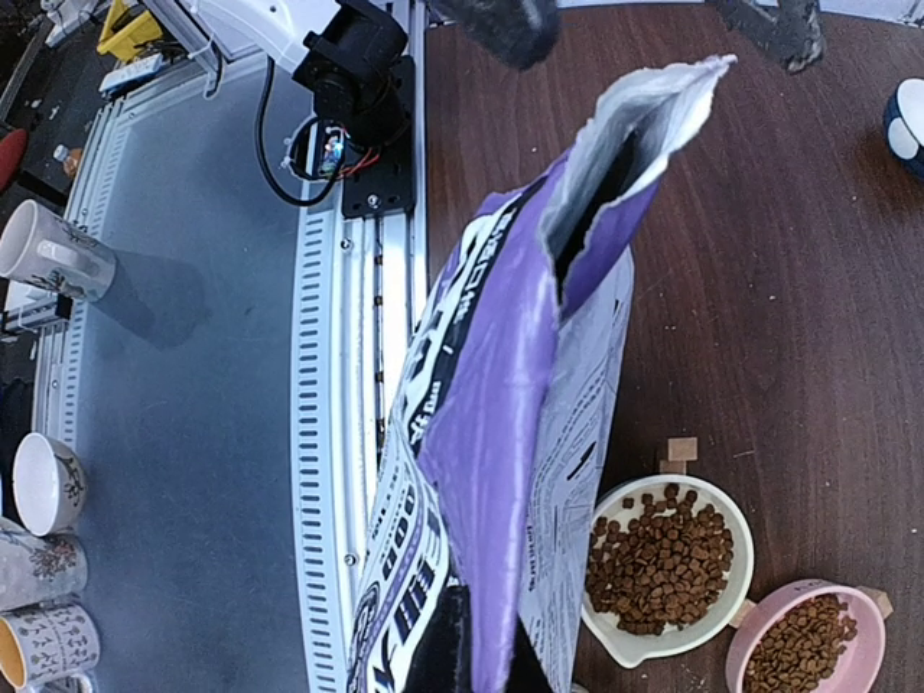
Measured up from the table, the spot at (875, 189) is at 0.0 centimetres.
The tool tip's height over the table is 27.5 centimetres.
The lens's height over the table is 37.5 centimetres.
